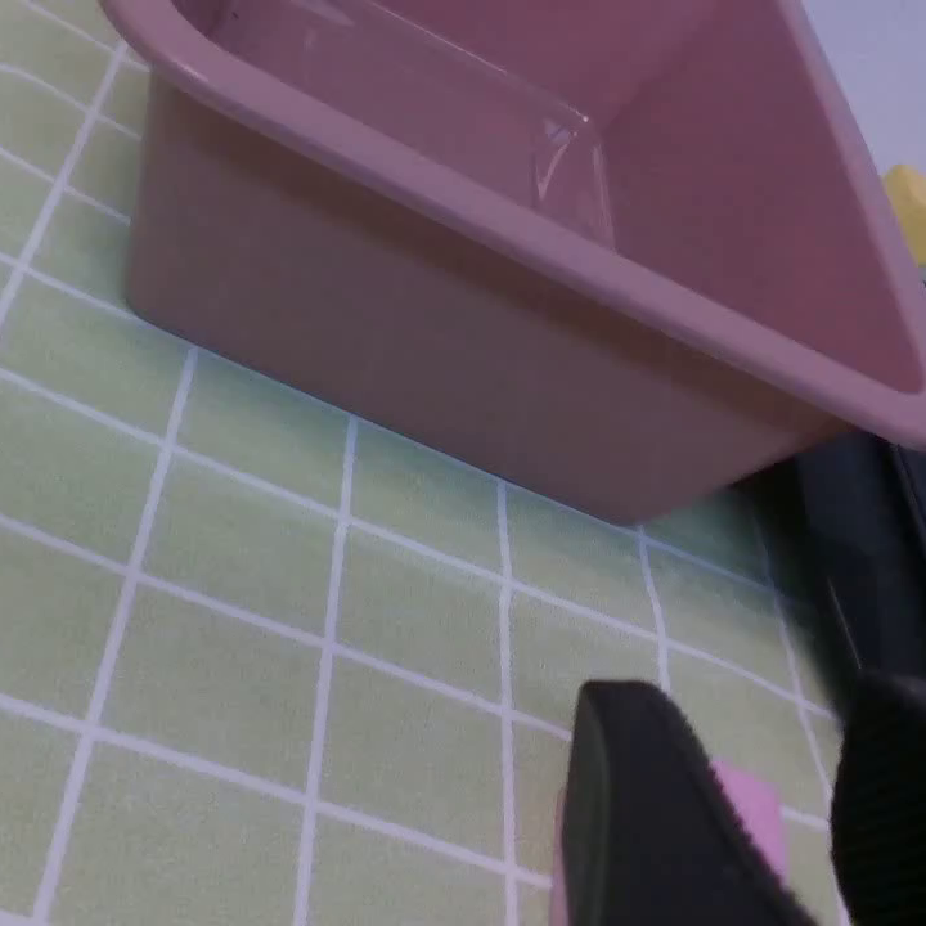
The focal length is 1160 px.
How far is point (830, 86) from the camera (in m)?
0.390
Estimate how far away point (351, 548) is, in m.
0.284
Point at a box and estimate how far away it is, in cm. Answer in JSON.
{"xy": [444, 322], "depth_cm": 28.1}
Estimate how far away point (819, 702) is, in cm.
32.7
